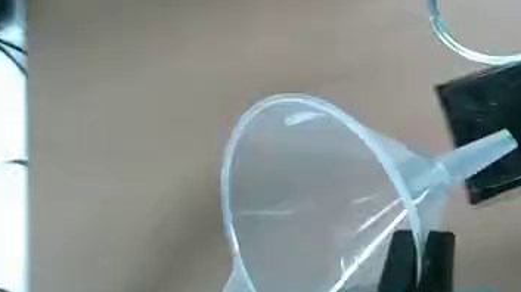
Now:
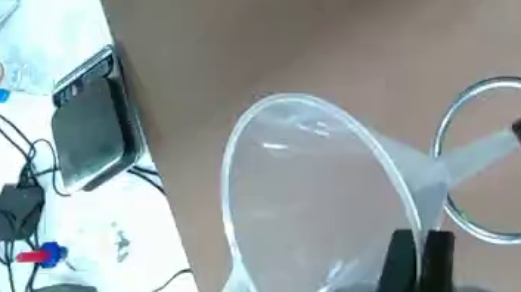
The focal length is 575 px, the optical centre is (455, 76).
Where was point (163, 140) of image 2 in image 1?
[45, 18]
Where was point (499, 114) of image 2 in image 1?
[427, 73]
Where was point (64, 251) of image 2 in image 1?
out of view
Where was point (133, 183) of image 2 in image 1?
out of view
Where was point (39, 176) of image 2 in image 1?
out of view
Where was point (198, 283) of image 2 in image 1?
[31, 178]
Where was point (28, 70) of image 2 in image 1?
out of view
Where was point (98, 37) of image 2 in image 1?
out of view
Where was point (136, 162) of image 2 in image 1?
out of view
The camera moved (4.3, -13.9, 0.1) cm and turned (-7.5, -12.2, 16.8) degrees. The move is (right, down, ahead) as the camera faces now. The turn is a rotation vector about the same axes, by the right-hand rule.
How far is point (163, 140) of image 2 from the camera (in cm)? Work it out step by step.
Same point in image 1: (45, 18)
Lens distortion: too large to triangulate
Depth ≈ 83.6 cm
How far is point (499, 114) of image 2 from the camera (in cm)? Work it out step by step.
Same point in image 1: (427, 73)
Lens distortion: small
Without the rotation = (427, 73) rotated by (7.5, 12.2, -16.8) degrees = (538, -12)
Shift in y = -12 - 114 = -126 px
Pixels from centre = -12 - 76 = -88 px
Depth = (focal length × move down - pixels from centre × move ahead) / shift = (575 × (-13.9) - (-88) × 0.1) / (-126) = (-7992.5 - (-8.8)) / (-126) = -7983.7 / (-126) = 63.4 cm
